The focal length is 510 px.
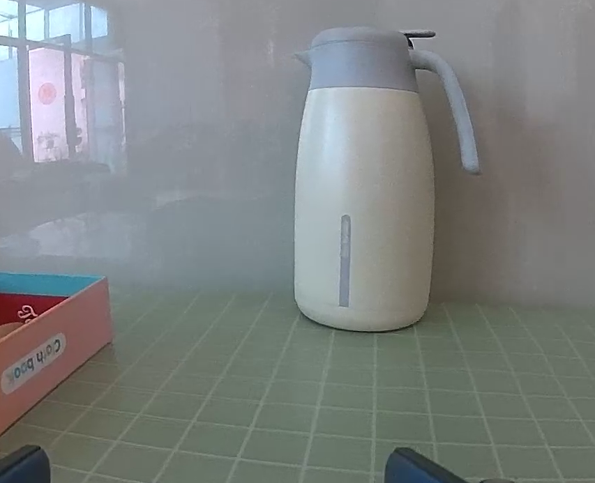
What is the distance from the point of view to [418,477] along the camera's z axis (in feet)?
0.358

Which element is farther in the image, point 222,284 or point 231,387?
point 222,284

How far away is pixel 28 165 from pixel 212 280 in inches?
11.73

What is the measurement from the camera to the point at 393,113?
0.434 meters

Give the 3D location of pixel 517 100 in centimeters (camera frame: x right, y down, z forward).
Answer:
(24.3, -16.1, 52.3)

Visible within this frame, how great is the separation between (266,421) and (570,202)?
1.398 ft

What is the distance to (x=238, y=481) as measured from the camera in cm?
24.7

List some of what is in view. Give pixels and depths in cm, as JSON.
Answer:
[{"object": "green table", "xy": [370, 413], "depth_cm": 32.2}]

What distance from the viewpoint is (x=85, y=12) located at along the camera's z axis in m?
0.581

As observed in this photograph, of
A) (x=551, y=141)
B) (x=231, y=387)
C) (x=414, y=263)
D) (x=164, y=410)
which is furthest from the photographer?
(x=551, y=141)

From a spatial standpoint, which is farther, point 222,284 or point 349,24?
point 222,284

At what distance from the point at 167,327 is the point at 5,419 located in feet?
0.670

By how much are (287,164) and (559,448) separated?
0.406 metres

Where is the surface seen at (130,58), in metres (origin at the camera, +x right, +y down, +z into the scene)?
(-0.192, -0.228, 0.584)

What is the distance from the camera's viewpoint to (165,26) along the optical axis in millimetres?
570

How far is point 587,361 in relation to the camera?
0.398 m

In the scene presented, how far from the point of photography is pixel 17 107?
618mm

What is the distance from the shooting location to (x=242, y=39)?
22.09 inches
